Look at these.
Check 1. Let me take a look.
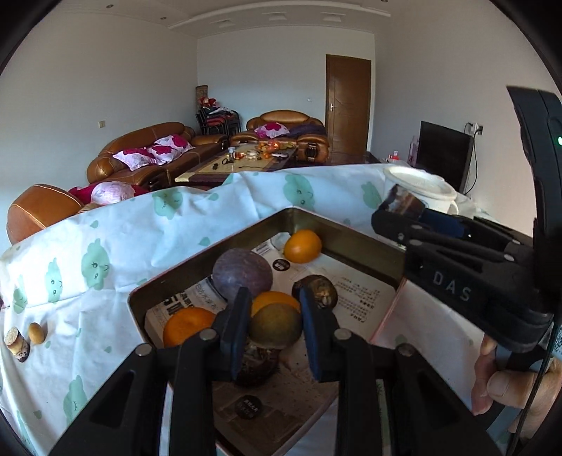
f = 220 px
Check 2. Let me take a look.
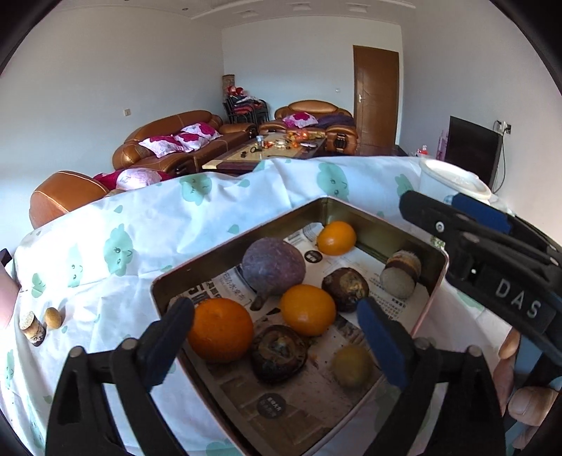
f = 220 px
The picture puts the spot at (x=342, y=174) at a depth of 26cm.
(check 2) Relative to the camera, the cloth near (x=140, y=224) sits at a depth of 22cm.
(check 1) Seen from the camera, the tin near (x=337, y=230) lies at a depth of 21cm.
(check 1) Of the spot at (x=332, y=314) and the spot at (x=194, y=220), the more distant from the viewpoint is the spot at (x=194, y=220).
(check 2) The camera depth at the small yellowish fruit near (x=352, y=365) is 11cm.
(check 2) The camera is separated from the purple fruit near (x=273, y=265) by 15cm.
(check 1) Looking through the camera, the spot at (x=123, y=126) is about 205cm away.
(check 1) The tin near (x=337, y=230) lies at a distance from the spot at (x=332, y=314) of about 13cm.
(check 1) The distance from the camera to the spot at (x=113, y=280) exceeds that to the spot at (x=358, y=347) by 13cm.
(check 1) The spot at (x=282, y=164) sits 167cm from the camera.
